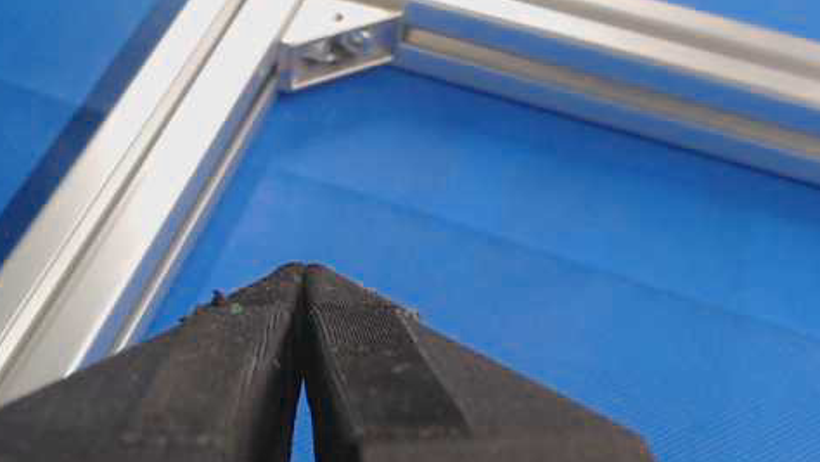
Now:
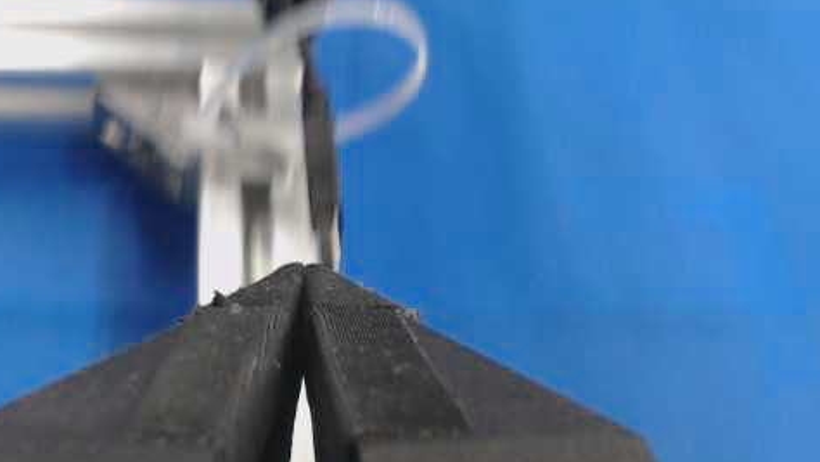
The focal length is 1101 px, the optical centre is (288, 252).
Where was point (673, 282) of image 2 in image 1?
out of view
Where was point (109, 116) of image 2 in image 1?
out of view
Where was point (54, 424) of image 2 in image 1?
on the gripper
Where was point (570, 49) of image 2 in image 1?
out of view
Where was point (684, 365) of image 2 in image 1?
out of view
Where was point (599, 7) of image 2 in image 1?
out of view
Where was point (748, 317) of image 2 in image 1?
out of view
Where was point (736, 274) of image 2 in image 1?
out of view
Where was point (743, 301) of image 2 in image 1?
out of view
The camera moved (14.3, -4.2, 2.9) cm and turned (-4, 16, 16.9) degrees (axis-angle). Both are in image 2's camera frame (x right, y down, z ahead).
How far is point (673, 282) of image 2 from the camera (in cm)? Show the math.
In image 1: out of view, so can't triangulate
Depth: about 31.8 cm
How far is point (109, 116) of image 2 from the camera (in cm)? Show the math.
In image 1: out of view, so can't triangulate
Depth: about 31.7 cm
